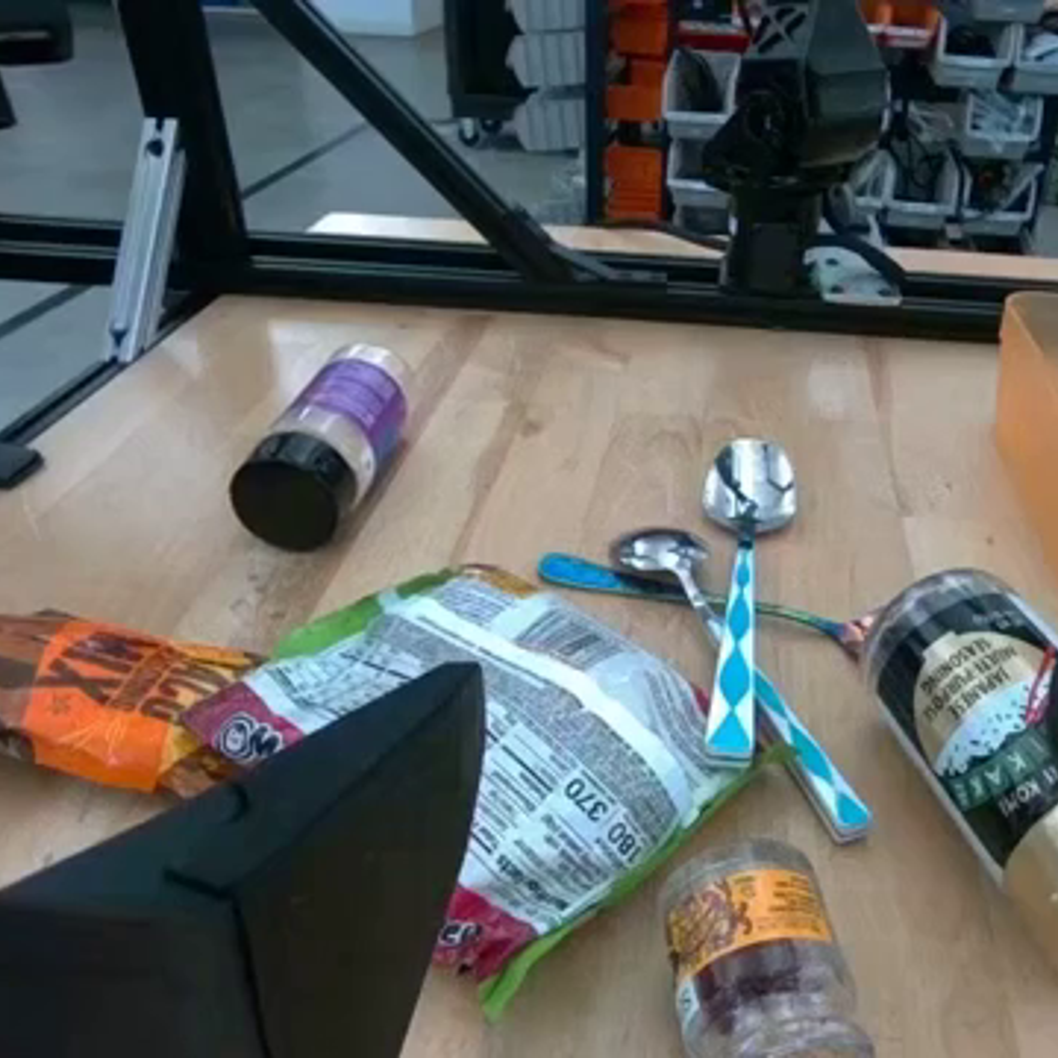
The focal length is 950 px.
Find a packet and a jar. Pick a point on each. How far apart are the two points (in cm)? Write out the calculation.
Packet: pixel (69, 689), depth: about 28.7 cm
Jar: pixel (762, 974), depth: about 20.7 cm
Difference across the image: about 20.9 cm
Depth difference = 28.7 - 20.7 = 8.0 cm
Distance = sqrt(difference across the image^2 + depth difference^2) = sqrt(20.9^2 + 8.0^2) = 22.4 cm
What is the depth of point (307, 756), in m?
0.079
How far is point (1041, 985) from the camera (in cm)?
24.7
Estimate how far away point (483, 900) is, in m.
0.235
